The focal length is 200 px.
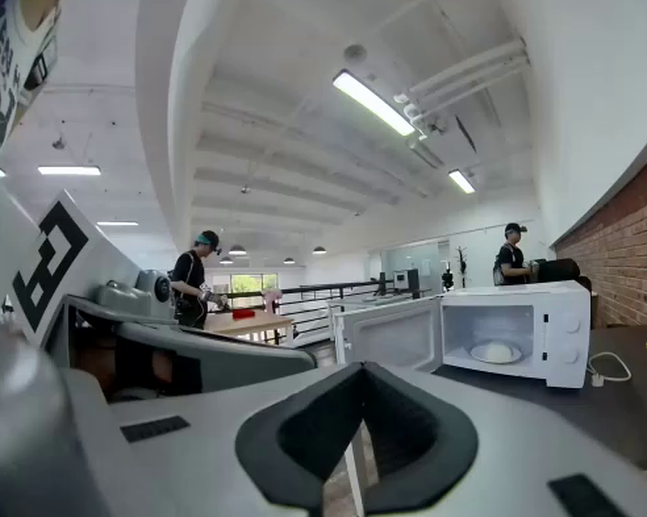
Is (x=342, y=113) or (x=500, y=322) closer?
(x=500, y=322)

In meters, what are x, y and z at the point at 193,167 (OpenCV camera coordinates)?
(-2.603, -1.761, 3.551)

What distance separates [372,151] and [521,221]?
3.460m

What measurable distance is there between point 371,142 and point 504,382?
367.4 centimetres

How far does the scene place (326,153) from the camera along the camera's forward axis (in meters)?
3.330

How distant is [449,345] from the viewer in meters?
0.557

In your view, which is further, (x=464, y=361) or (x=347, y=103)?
(x=347, y=103)

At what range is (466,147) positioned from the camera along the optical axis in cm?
221.3

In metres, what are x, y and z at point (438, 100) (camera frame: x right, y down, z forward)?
(1.083, -1.642, 1.493)

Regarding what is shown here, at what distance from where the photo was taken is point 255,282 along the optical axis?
17.460 feet

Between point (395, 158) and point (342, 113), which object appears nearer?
point (342, 113)

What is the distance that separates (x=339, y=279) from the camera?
5.092 metres

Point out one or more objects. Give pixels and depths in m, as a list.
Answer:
- plate (499, 353): 0.399 m

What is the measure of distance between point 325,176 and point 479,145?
3.015 metres

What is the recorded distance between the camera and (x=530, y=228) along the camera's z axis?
2707mm

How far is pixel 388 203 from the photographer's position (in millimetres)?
5027

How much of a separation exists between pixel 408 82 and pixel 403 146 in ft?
5.526

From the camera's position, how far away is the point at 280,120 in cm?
252.5
